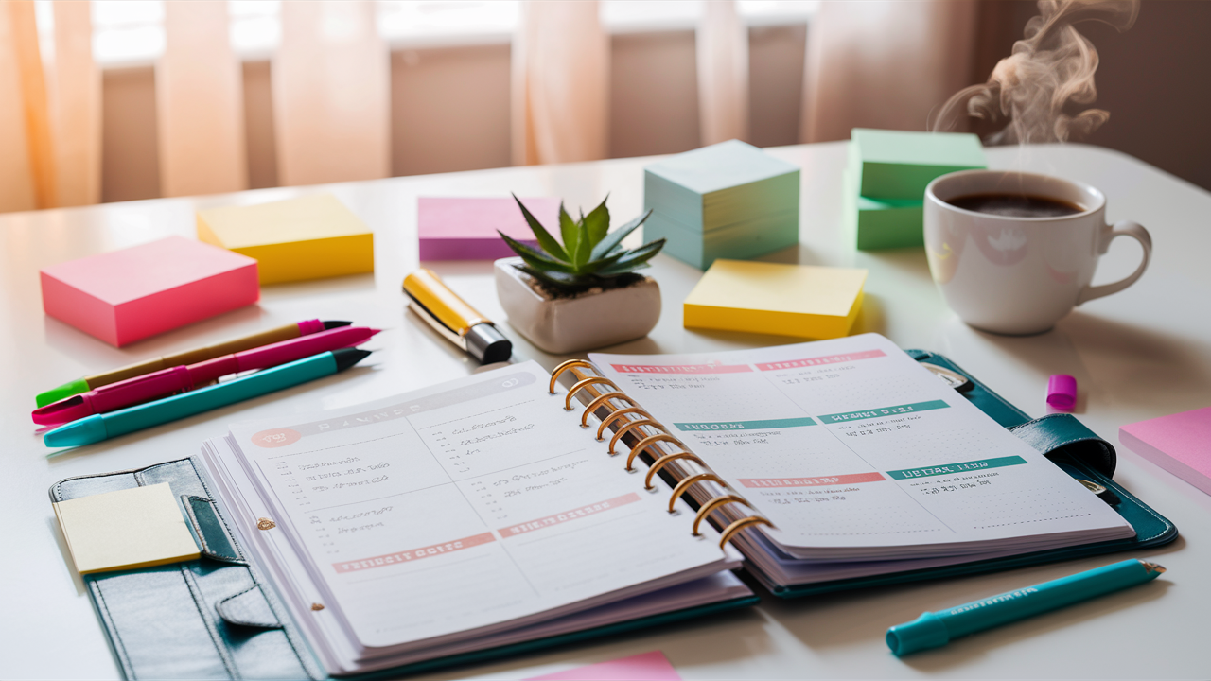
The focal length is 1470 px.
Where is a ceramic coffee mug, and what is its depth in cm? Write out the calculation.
Position in the image: (1020, 250)
Opposite edges: (925, 245), (1149, 259)
Size in pixels = sqrt((1149 - 925)**2 + (259 - 245)**2) = 224 px
Actual size ~ 9.8 cm
Distance from the camera = focal length * actual size / size in pixels = 1470 * 9.8 / 224 = 64.3 cm
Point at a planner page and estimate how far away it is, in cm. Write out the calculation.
Position in the image: (863, 449)
Opposite edges: (593, 362), (1132, 533)
Size in pixels = sqrt((1132 - 593)**2 + (533 - 362)**2) = 565 px
Actual size ~ 20.7 cm
Distance from the camera = focal length * actual size / size in pixels = 1470 * 20.7 / 565 = 53.9 cm
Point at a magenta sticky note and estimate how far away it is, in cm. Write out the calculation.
Position in the image: (148, 288)
Opposite edges: (43, 300), (254, 275)
Size in pixels = sqrt((254 - 43)**2 + (300 - 275)**2) = 212 px
Actual size ~ 9.5 cm
Distance from the camera = focal length * actual size / size in pixels = 1470 * 9.5 / 212 = 65.9 cm
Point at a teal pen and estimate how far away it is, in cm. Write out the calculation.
Position in the image: (202, 399)
Opposite edges: (45, 443), (370, 353)
Size in pixels = sqrt((370 - 45)**2 + (443 - 353)**2) = 337 px
Actual size ~ 13.4 cm
Distance from the camera = focal length * actual size / size in pixels = 1470 * 13.4 / 337 = 58.5 cm
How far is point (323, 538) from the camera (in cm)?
48.9
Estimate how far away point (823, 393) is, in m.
0.585
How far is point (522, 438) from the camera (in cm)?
54.1
